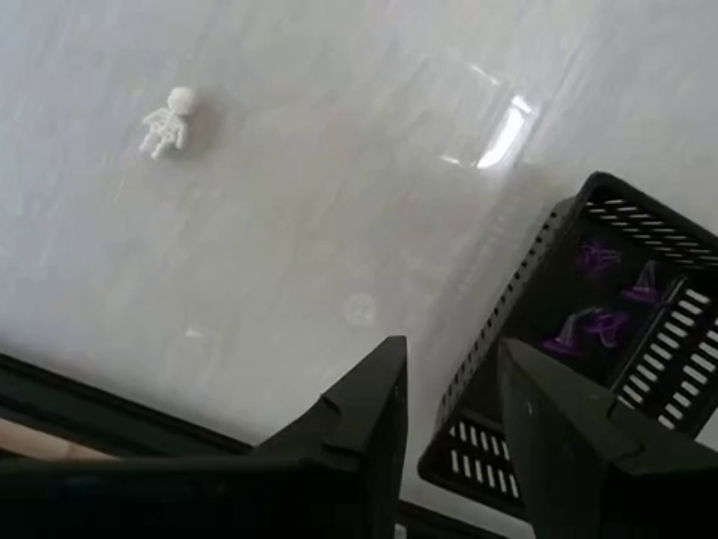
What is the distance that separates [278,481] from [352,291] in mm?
218

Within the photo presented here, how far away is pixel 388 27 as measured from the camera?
0.728 feet

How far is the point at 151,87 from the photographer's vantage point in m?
0.233

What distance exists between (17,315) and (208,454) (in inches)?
4.70

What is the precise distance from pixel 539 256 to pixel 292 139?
127 millimetres

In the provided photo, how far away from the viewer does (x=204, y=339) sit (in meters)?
0.263

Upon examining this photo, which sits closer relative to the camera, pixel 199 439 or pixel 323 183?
pixel 323 183

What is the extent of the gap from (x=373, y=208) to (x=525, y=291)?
0.285 feet

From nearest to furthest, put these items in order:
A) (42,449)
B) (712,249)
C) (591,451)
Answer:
(591,451) → (712,249) → (42,449)

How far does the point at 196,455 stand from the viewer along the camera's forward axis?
10.43 inches

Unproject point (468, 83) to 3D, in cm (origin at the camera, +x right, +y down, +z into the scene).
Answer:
(5.3, -8.9, 22.6)

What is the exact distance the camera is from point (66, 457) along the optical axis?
28.0 centimetres

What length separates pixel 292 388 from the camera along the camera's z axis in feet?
0.882

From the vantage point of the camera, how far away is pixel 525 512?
0.224 meters

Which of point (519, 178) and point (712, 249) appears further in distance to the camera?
point (519, 178)

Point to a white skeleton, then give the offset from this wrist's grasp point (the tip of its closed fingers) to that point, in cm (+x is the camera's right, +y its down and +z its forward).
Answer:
(165, 123), offset (-10.9, -8.6, 12.2)

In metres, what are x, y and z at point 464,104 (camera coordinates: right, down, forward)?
(0.051, -0.079, 0.229)

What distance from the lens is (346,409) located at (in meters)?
0.071
